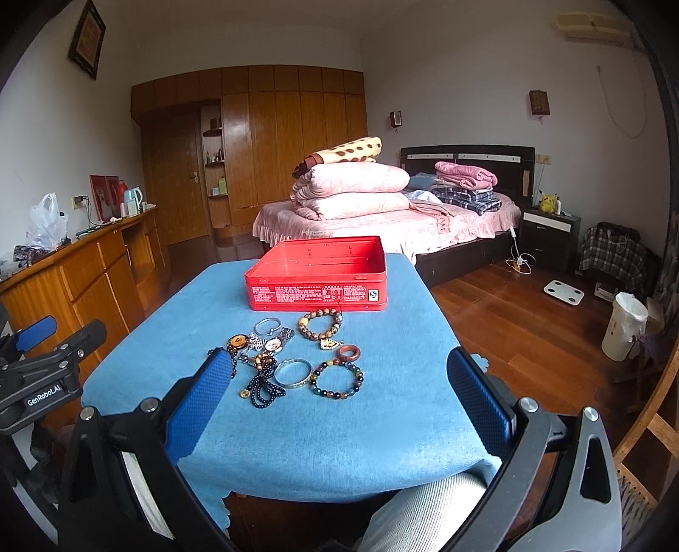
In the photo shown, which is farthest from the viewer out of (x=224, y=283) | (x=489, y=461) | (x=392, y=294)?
(x=224, y=283)

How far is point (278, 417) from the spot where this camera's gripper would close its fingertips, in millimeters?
167

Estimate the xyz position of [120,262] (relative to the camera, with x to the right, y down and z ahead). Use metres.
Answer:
(-1.193, -0.085, 1.035)

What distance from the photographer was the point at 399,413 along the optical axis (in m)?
0.234

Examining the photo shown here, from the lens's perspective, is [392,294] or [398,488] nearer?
[398,488]

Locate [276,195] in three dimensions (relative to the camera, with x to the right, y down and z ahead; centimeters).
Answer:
(-90.1, -116.1, 346.7)

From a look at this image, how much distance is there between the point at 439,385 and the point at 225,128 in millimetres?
3697

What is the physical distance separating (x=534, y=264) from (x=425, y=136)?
6.742 ft

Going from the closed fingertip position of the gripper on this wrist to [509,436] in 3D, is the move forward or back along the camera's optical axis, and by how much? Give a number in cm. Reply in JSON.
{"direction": "back", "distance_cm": 7.5}

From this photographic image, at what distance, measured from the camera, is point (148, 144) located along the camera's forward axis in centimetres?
271.8

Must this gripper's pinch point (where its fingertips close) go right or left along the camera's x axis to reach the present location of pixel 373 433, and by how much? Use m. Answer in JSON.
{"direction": "right", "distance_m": 0.030}

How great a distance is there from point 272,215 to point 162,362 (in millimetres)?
1863

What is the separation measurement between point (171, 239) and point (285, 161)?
2117 millimetres

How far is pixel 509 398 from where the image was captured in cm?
6.5

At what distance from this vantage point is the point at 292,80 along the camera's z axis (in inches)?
115.09

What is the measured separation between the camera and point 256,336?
0.366 meters

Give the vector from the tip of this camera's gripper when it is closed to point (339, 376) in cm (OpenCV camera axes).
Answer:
(-0.3, 7.9, 16.3)

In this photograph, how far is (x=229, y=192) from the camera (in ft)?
10.388

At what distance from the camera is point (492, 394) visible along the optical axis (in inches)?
2.70

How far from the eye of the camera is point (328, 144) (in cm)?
354.1

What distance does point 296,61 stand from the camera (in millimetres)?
2814

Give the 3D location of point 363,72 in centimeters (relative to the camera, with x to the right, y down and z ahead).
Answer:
(36.9, -338.6, 329.7)

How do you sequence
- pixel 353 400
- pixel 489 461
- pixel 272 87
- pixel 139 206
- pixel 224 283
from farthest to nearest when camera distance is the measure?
pixel 272 87 > pixel 139 206 > pixel 224 283 > pixel 353 400 > pixel 489 461

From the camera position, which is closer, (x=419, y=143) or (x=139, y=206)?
(x=139, y=206)

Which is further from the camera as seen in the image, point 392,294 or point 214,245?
point 214,245

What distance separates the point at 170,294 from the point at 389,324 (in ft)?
6.807

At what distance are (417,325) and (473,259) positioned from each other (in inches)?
61.43
